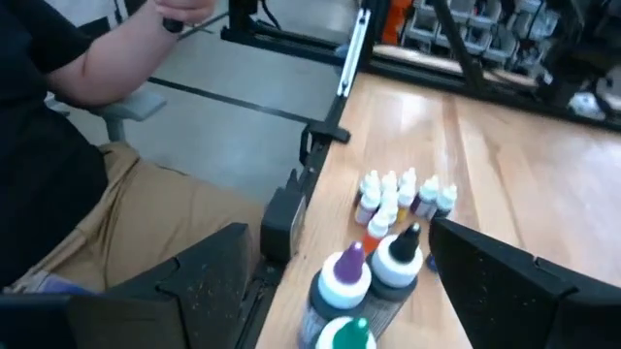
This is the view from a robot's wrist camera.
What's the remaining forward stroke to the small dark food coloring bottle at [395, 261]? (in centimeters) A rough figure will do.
6 centimeters.
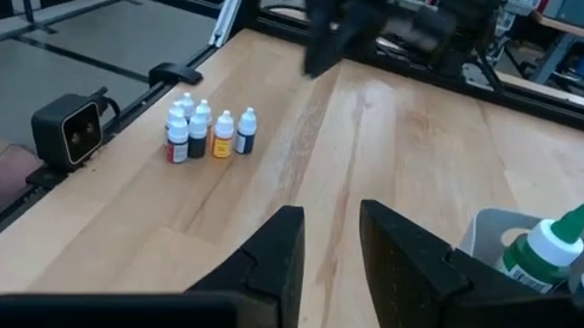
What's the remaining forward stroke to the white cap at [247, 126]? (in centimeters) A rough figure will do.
27 centimeters.
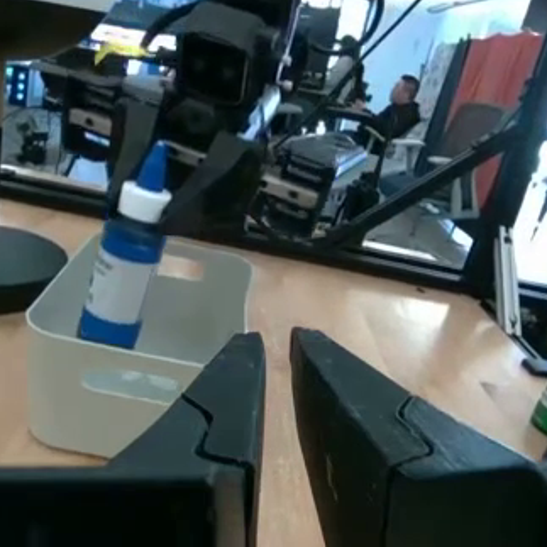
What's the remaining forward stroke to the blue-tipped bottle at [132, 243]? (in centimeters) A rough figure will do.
18 centimeters.
